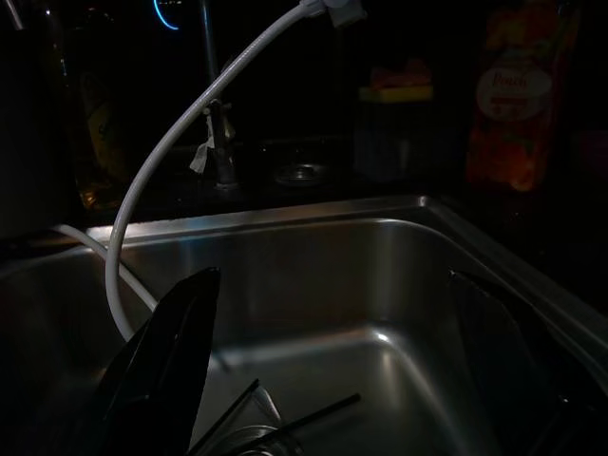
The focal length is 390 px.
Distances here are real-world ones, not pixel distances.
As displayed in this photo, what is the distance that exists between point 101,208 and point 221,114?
18.5cm

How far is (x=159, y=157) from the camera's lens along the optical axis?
1.166ft

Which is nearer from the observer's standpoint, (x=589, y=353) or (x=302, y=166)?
(x=589, y=353)

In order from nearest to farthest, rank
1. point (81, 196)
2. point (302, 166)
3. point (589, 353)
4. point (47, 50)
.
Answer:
point (589, 353) → point (47, 50) → point (81, 196) → point (302, 166)

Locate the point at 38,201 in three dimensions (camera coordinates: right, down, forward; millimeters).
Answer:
(-282, -21, 411)

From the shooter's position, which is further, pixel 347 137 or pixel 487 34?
pixel 347 137

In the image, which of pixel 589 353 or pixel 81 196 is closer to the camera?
pixel 589 353

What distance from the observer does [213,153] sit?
1.571 feet

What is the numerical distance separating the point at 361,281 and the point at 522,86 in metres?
0.288

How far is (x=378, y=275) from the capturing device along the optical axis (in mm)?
501

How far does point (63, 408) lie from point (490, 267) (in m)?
0.484

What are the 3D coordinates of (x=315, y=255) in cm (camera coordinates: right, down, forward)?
(1.5, 4.1, 48.2)

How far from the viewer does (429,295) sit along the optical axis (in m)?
0.459

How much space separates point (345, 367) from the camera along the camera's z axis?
0.493 metres

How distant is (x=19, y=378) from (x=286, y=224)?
12.78 inches

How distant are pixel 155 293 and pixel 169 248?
0.060 meters

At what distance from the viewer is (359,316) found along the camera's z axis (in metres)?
0.523

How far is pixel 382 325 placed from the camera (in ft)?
1.702

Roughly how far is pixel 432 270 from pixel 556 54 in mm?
256

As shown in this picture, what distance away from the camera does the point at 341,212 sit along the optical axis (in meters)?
0.482

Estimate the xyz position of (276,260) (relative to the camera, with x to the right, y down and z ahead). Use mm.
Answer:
(-33, 48, 476)

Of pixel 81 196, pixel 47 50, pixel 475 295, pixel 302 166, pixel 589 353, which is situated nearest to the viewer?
pixel 475 295

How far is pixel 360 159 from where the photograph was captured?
0.535 meters
